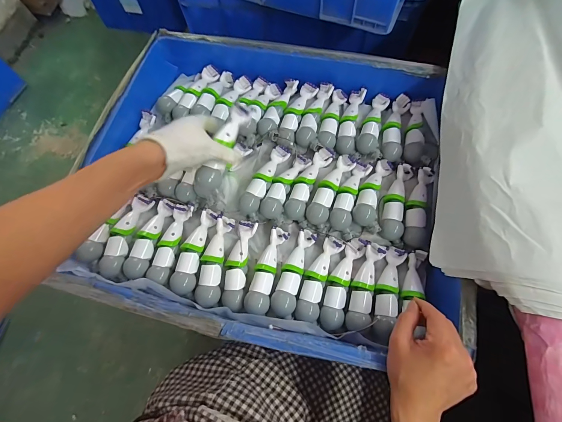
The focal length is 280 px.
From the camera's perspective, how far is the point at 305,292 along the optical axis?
41.9 cm

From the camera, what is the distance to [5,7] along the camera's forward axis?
1446 millimetres

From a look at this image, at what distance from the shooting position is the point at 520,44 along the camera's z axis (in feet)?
1.374

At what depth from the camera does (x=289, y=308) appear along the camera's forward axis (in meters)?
0.397

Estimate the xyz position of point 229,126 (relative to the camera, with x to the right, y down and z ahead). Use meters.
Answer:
(-0.074, -0.121, 0.406)

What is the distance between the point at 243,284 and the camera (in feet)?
1.379

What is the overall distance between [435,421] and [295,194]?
0.335 meters

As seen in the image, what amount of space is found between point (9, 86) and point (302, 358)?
1.855 metres

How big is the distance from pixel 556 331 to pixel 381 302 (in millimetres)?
182

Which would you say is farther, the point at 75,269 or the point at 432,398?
the point at 75,269

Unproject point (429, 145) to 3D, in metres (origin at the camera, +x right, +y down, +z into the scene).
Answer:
(0.261, -0.114, 0.493)

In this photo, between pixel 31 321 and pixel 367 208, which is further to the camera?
pixel 31 321

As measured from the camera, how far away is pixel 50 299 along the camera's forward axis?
102.6 centimetres

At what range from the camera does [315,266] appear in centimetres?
43.1

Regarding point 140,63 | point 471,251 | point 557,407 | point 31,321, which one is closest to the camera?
point 557,407

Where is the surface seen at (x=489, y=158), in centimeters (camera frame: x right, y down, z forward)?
(26.6, -6.7, 36.0)

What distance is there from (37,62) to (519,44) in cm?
205.8

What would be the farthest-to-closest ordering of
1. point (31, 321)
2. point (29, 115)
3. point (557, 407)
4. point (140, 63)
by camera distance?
point (29, 115)
point (31, 321)
point (140, 63)
point (557, 407)

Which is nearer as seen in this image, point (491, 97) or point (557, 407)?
point (557, 407)

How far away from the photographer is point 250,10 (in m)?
0.658

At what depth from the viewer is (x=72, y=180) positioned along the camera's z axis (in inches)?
10.34

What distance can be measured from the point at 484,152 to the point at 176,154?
385 millimetres

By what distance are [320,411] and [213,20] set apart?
0.861m
